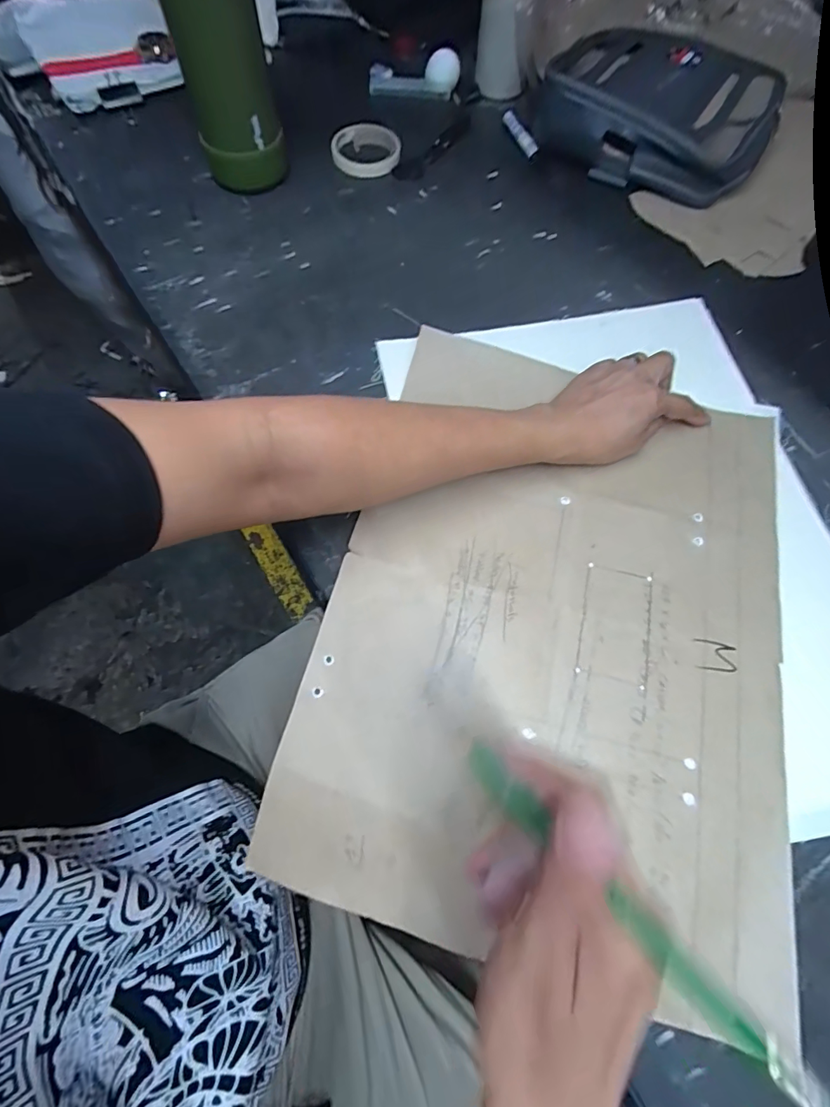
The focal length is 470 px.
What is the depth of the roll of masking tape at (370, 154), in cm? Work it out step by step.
Edges: (330, 150), (401, 150)
Real size ≈ 8.7 cm
Size in the image = 401 - 330 = 71 px
Depth = focal length · real size / size in the image = 470 · 8.7 / 71 = 57.6 cm
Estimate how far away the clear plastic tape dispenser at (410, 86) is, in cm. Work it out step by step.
Edges: (369, 70), (459, 74)
Real size ≈ 12.1 cm
Size in the image = √((459 - 369)² + (74 - 70)²) = 90 px
Depth = focal length · real size / size in the image = 470 · 12.1 / 90 = 63.2 cm
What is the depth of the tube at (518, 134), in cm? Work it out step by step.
Edges: (504, 113), (535, 156)
Real size ≈ 7.3 cm
Size in the image = √((535 - 504)² + (156 - 113)²) = 53 px
Depth = focal length · real size / size in the image = 470 · 7.3 / 53 = 64.7 cm
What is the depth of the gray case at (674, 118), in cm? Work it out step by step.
Edges: (539, 80), (768, 144)
Real size ≈ 30.8 cm
Size in the image = √((768 - 539)² + (144 - 80)²) = 238 px
Depth = focal length · real size / size in the image = 470 · 30.8 / 238 = 60.8 cm
